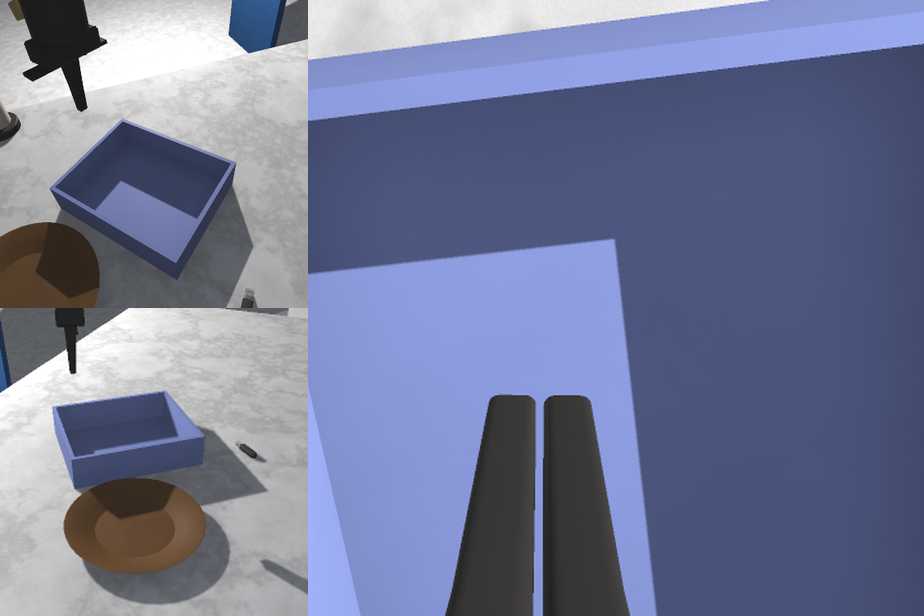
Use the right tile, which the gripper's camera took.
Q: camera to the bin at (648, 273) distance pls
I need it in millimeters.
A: 315 mm
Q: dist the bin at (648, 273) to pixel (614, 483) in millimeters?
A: 71 mm
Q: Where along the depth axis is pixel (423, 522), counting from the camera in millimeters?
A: 343 mm
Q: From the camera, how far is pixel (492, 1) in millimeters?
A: 289 mm
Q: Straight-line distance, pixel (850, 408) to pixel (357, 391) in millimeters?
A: 152 mm
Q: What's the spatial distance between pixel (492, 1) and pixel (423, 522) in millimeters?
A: 164 mm
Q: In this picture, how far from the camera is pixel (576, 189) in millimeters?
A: 305 mm
